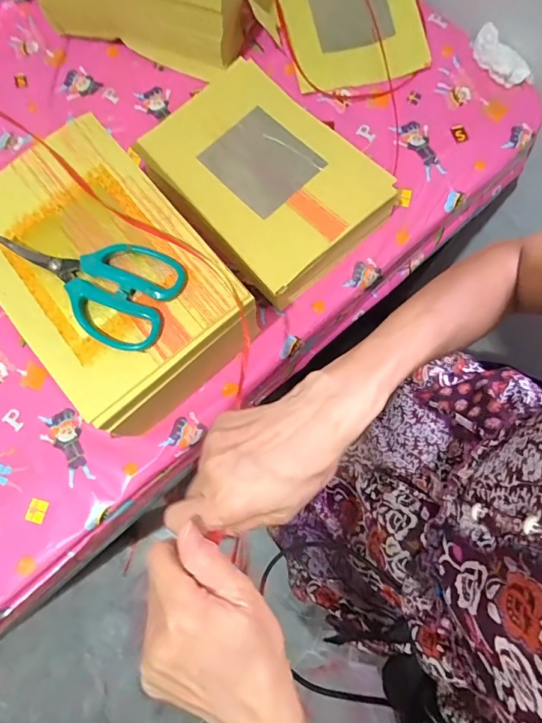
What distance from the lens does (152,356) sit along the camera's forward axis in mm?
330

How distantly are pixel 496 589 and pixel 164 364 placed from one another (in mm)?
271

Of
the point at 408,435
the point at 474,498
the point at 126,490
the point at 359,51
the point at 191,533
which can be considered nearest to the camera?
the point at 191,533

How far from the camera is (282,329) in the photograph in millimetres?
432

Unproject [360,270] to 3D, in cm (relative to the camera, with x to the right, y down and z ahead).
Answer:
(9.6, -9.8, 44.8)

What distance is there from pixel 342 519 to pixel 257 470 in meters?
0.290

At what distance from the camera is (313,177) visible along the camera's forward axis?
42.8cm

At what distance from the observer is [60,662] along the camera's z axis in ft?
3.499

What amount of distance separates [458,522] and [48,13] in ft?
2.333

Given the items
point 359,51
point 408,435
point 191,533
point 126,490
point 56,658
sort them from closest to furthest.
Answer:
point 191,533
point 126,490
point 408,435
point 359,51
point 56,658

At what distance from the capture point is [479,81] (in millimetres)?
489

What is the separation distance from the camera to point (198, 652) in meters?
0.227

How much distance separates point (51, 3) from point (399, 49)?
416mm

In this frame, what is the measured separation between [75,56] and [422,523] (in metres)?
0.682

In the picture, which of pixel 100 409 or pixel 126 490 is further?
pixel 126 490

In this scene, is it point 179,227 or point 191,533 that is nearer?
point 191,533

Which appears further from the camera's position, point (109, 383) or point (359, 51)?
point (359, 51)

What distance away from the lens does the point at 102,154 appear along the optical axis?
0.369 m

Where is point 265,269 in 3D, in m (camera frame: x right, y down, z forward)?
(-0.005, -0.090, 0.406)

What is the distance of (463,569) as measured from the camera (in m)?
0.293

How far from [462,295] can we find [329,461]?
17.2 cm

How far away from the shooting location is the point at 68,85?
20.37 inches

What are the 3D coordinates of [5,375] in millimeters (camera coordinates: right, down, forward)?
(-277, 15, 435)
